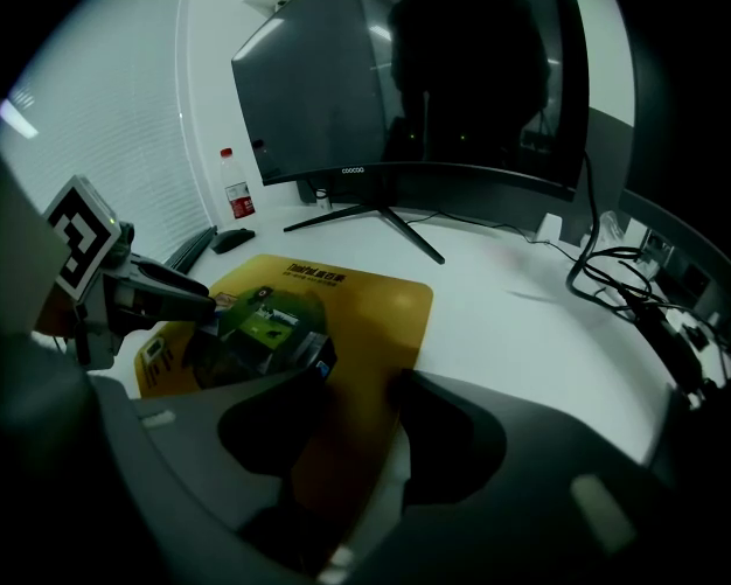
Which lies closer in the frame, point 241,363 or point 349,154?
point 241,363

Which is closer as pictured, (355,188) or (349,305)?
(349,305)

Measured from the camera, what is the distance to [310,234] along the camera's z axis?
32.3 cm

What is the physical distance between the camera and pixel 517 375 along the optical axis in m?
0.098

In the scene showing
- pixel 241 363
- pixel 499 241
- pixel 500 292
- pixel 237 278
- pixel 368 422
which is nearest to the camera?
pixel 368 422

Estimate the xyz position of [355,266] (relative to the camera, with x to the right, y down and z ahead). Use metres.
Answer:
(-0.012, -0.032, 0.220)

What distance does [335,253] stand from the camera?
9.83 inches

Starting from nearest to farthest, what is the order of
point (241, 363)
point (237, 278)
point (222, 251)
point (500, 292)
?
1. point (241, 363)
2. point (500, 292)
3. point (237, 278)
4. point (222, 251)

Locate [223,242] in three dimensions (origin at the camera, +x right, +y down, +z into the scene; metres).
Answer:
(-0.299, -0.104, 0.304)

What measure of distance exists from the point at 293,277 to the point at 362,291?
0.094 meters

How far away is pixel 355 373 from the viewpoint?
11.6 cm

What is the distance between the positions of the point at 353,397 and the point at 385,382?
0.023m

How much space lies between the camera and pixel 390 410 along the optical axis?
0.096m

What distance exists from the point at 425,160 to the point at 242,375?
30.1cm

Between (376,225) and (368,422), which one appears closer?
(368,422)

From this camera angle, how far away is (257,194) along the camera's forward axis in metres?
0.577

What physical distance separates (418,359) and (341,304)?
0.085 metres

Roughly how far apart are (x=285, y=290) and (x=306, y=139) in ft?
0.911

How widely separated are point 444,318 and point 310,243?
0.797 feet

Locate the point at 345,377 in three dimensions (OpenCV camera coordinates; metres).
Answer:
(-0.014, 0.058, 0.114)

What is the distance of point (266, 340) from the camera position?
14.0 centimetres

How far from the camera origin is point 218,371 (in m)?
0.115

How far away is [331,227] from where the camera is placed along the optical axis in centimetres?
34.0
